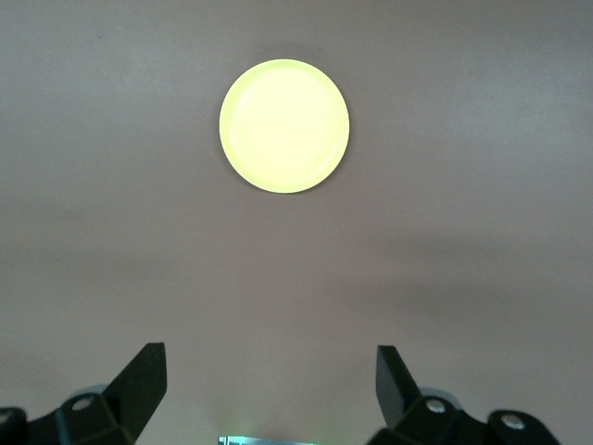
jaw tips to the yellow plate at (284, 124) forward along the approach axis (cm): 38.0
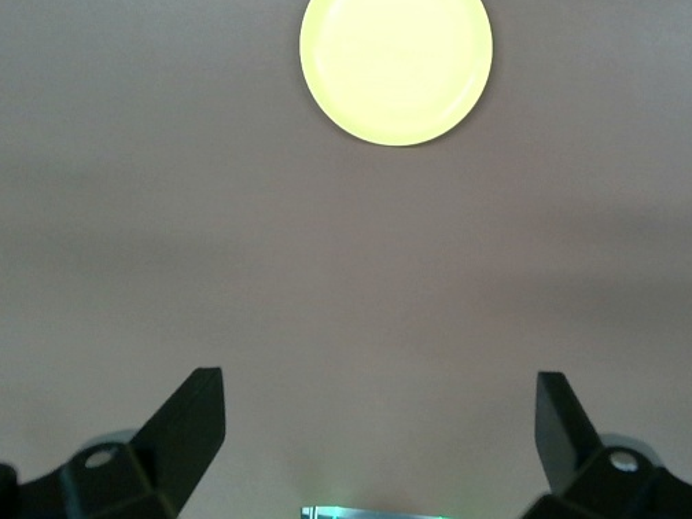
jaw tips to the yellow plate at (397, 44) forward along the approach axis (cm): 38.0
